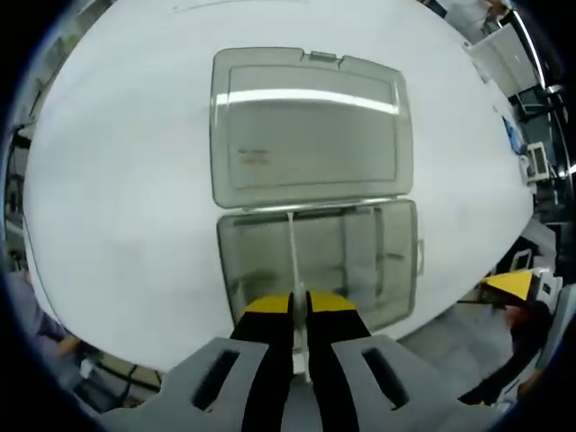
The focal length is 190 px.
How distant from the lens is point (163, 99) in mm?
151

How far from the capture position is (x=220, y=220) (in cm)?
16.2

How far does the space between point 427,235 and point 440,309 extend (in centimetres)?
14.9

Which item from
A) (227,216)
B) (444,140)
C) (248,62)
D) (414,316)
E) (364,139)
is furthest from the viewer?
(444,140)

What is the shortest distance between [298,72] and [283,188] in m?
0.091

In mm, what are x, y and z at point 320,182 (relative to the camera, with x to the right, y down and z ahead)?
(19, -21, 142)

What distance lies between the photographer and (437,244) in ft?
0.700

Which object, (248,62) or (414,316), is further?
(414,316)

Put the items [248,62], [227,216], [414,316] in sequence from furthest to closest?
[414,316]
[227,216]
[248,62]

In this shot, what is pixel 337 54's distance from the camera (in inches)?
7.62

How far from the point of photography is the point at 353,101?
0.133 m

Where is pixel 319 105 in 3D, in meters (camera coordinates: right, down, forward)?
(0.018, -0.079, 0.130)

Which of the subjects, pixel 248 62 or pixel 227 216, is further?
pixel 227 216

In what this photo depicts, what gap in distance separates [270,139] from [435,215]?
0.766ft

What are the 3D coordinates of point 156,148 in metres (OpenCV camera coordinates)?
(-0.143, -0.062, 0.150)

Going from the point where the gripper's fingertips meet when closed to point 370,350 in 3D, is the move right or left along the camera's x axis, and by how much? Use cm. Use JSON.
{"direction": "right", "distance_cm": 2.9}

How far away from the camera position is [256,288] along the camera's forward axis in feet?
0.541

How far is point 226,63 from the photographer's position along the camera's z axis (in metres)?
0.100

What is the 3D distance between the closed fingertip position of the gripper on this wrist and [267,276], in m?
0.050

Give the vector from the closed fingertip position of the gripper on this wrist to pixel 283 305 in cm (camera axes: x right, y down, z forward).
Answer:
(-0.4, -0.1, -3.5)

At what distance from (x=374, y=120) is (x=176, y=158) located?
0.185 metres

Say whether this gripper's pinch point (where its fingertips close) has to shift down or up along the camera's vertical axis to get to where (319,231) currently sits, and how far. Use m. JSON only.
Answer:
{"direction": "up", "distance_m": 0.030}

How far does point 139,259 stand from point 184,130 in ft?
0.462

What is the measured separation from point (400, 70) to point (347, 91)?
0.207 meters

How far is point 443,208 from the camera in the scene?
0.712 ft

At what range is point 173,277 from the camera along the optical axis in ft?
0.493

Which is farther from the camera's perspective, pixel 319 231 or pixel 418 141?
pixel 418 141
